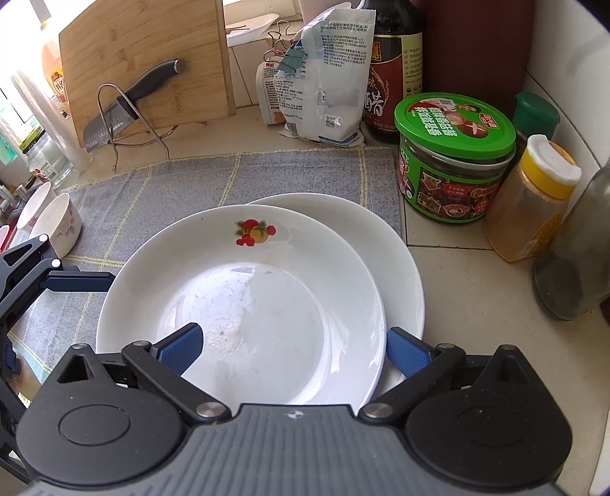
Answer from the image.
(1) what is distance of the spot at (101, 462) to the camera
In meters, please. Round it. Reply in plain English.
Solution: The spot at (101, 462) lies at roughly 0.03 m from the camera.
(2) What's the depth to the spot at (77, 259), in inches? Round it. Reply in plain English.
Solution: In camera coordinates, the spot at (77, 259) has a depth of 12 in.
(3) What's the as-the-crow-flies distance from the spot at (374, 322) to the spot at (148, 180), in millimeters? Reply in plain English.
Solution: The distance of the spot at (374, 322) from the spot at (148, 180) is about 363 mm.
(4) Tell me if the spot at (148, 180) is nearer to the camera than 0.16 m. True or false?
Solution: false
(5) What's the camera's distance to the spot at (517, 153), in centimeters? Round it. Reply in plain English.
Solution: Relative to the camera, the spot at (517, 153) sits at a depth of 15 cm.
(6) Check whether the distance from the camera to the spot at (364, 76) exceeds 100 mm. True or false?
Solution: true
